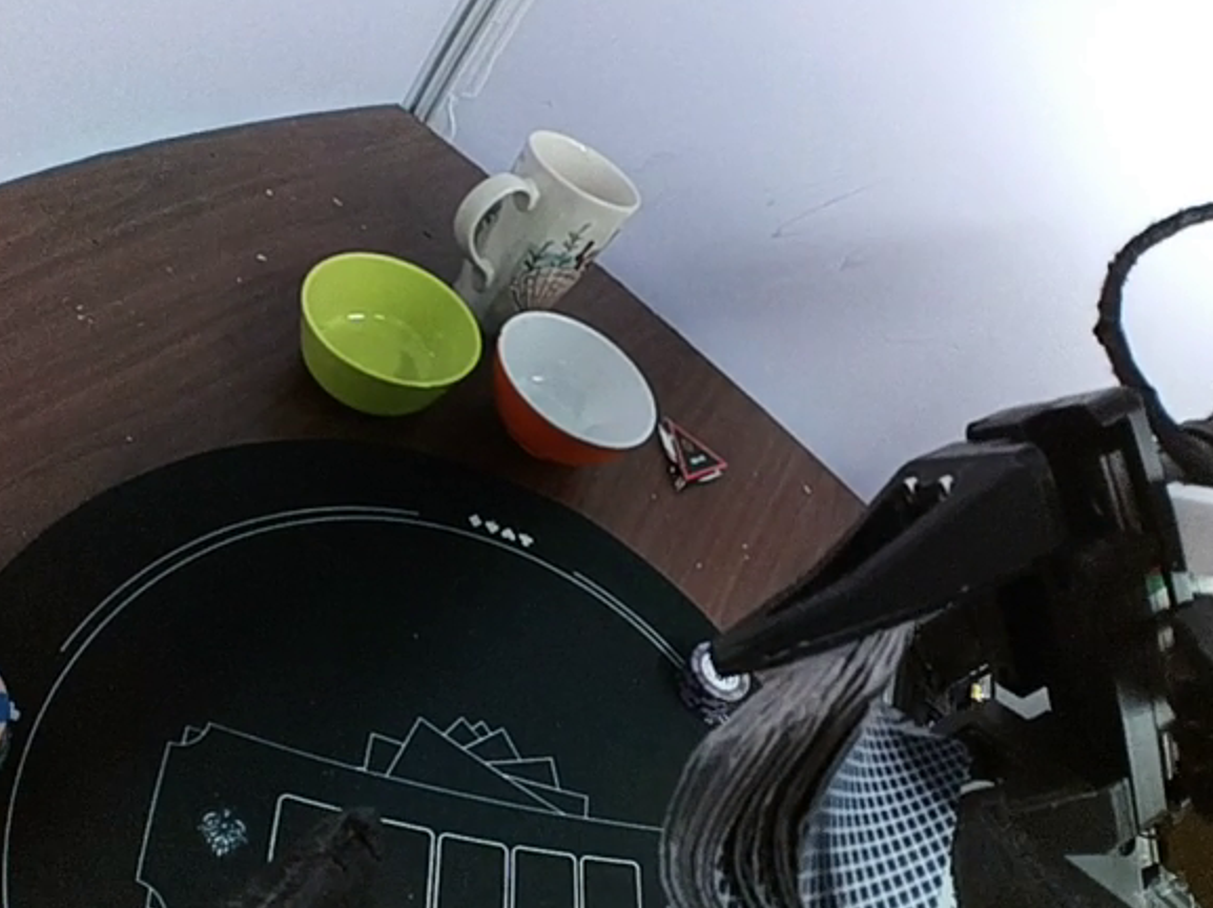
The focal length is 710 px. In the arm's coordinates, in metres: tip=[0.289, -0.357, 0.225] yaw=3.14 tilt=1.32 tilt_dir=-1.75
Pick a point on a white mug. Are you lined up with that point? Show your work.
White mug: pixel (530, 228)
Where the gripper would land, going straight down: (666, 860)
Gap right in the image: about -0.043 m
Gap up in the image: about 0.413 m
Image right, in the arm's axes = (cos(yaw), sin(yaw)) = (cos(3.14), sin(3.14)) = (-1.000, 0.002)
Image up, in the arm's axes = (-sin(yaw), cos(yaw)) = (-0.002, -1.000)
Move = gap right * image right + gap up * image up = -0.043 * (-1.000, 0.002) + 0.413 * (-0.002, -1.000) = (0.042, -0.413) m
New position = tip + move = (0.289, -0.357) + (0.042, -0.413) = (0.331, -0.770) m
Length of the move = sqrt(0.042^2 + (-0.413)^2) = 0.415 m
Lined up (within 0.02 m)? 0.415 >= 0.02, so no
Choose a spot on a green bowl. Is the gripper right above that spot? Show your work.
Green bowl: pixel (389, 337)
Where the gripper would land, going straight down: (666, 860)
Gap right in the image: about -0.090 m
Gap up in the image: about 0.340 m
Image right, in the arm's axes = (cos(yaw), sin(yaw)) = (cos(3.14), sin(3.14)) = (-1.000, 0.002)
Image up, in the arm's axes = (-sin(yaw), cos(yaw)) = (-0.002, -1.000)
Move = gap right * image right + gap up * image up = -0.090 * (-1.000, 0.002) + 0.340 * (-0.002, -1.000) = (0.089, -0.340) m
New position = tip + move = (0.289, -0.357) + (0.089, -0.340) = (0.378, -0.697) m
Length of the move = sqrt(0.089^2 + (-0.340)^2) = 0.351 m
Lined up (within 0.02 m)? 0.351 >= 0.02, so no
